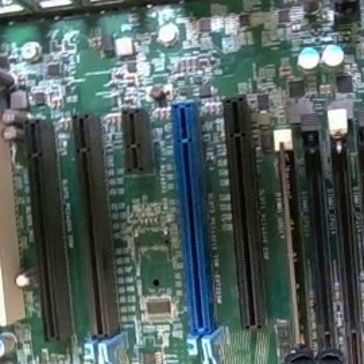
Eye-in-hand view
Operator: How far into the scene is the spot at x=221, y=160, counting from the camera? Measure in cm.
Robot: 21.5 cm
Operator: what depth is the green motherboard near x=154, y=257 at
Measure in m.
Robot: 0.221 m
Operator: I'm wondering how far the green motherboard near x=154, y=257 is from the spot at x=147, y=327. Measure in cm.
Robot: 2.9 cm
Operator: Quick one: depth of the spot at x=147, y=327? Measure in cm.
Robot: 22.0 cm
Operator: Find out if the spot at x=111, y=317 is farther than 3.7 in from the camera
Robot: yes
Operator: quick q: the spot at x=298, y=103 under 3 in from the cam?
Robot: no
